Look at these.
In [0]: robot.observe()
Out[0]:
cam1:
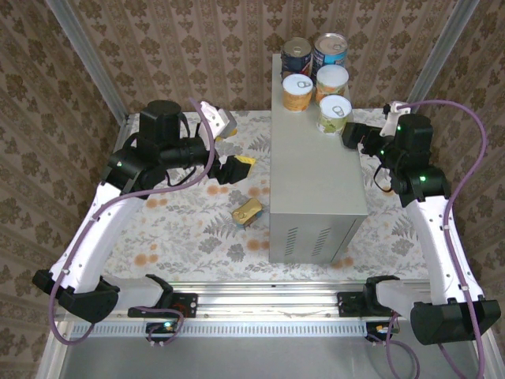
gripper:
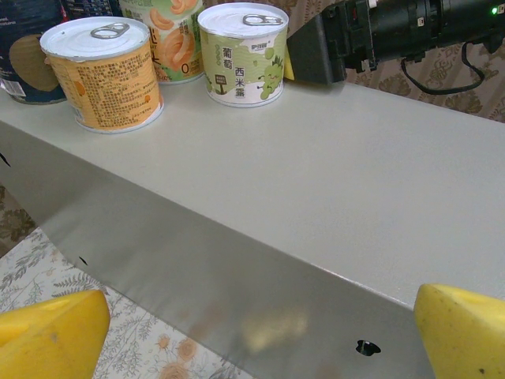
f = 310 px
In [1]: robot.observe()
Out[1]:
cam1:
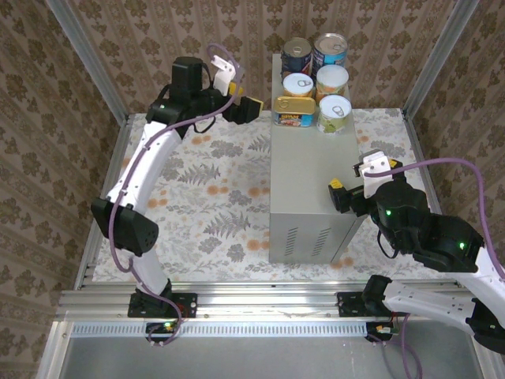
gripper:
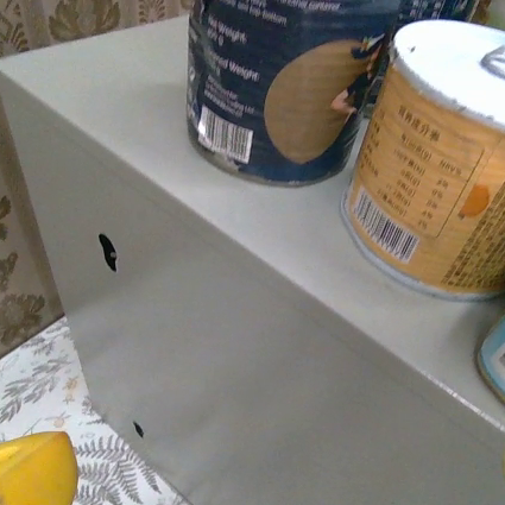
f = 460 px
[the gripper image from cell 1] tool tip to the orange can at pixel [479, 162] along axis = 5.3 cm.
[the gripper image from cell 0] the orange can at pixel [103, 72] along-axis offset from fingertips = 15.5 cm.
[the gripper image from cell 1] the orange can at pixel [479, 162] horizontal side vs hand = Right.
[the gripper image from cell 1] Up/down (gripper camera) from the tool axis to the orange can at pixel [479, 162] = Up.
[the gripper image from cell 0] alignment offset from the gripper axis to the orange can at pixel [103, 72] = Left by 10.7 cm; up by 5.3 cm.
